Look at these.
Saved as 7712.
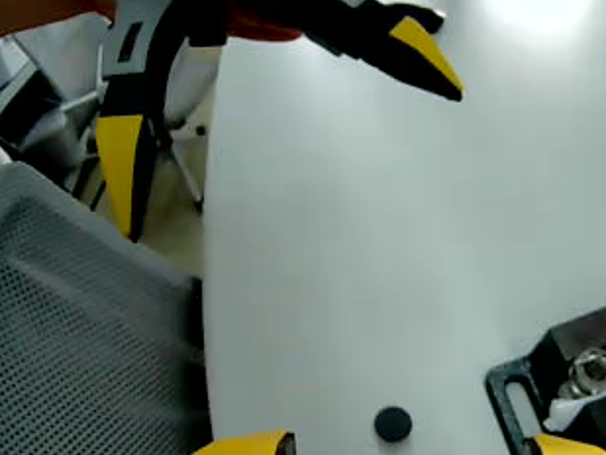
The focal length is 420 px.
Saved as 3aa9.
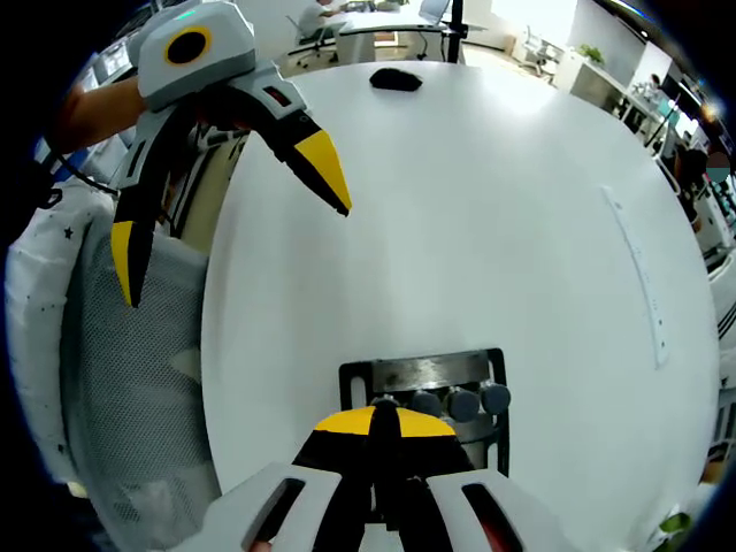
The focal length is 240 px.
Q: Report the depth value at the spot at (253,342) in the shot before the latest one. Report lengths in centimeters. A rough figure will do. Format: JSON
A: {"answer_cm": 25}
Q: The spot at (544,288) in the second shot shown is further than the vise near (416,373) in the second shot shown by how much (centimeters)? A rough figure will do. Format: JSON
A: {"answer_cm": 6}
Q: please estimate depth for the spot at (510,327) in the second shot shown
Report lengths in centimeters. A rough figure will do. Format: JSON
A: {"answer_cm": 20}
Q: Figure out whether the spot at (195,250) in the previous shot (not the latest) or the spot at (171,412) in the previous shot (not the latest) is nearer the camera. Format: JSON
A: {"answer": "spot at (171,412) in the previous shot (not the latest)"}
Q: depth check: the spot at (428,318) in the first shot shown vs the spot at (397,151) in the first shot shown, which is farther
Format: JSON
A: {"answer": "spot at (397,151) in the first shot shown"}
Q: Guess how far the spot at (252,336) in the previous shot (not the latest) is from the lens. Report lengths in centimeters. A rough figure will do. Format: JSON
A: {"answer_cm": 26}
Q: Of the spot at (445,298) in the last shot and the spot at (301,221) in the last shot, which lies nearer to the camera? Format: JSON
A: {"answer": "spot at (445,298) in the last shot"}
